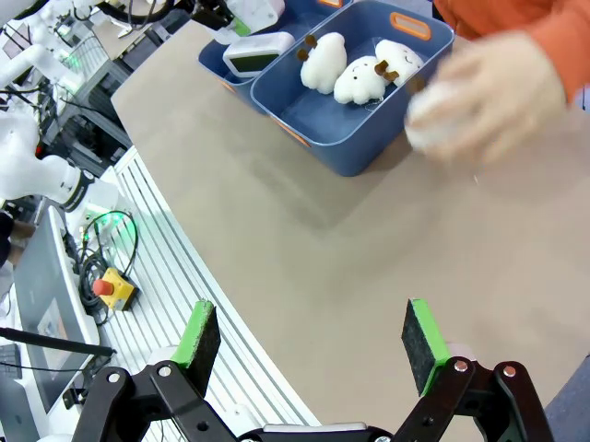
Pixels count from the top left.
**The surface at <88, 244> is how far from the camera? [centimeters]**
Close to 84.2 cm.

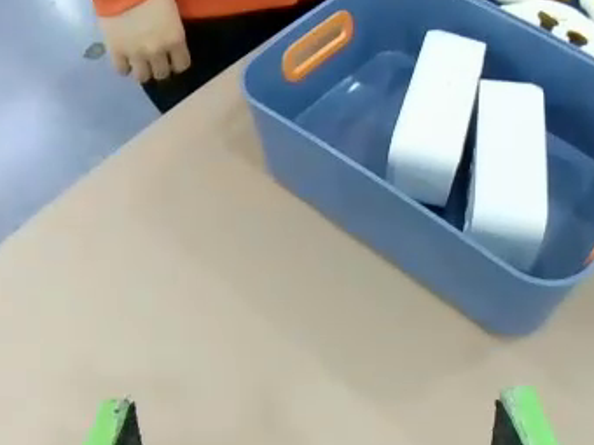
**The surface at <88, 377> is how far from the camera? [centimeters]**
Close to 42.3 cm.

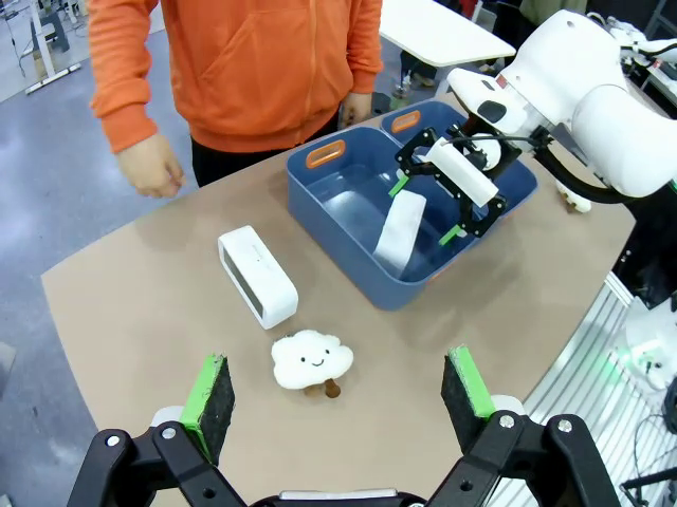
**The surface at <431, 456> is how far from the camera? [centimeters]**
Close to 44.7 cm.

